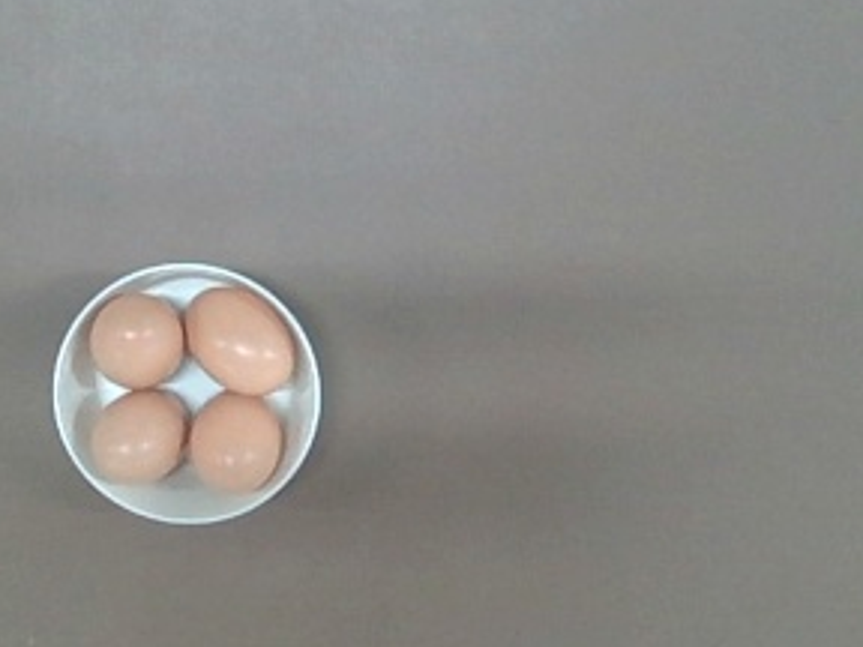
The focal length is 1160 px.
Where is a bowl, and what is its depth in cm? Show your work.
Location: (178, 501)
Opposite edges: (55, 393), (319, 393)
Apparent span = 319 - 55 = 264 px
True span ~ 12.1 cm
Depth = focal length * true span / apparent span = 1160 * 12.1 / 264 = 53.2 cm
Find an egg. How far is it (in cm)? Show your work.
Location: (238, 336)
Opposite edges: (197, 297), (283, 384)
Apparent span = sqrt((283 - 197)**2 + (384 - 297)**2) = 122 px
True span ~ 5.5 cm
Depth = focal length * true span / apparent span = 1160 * 5.5 / 122 = 52.3 cm
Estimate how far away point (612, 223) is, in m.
0.554
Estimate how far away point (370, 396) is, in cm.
56.7
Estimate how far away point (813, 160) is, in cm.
54.9
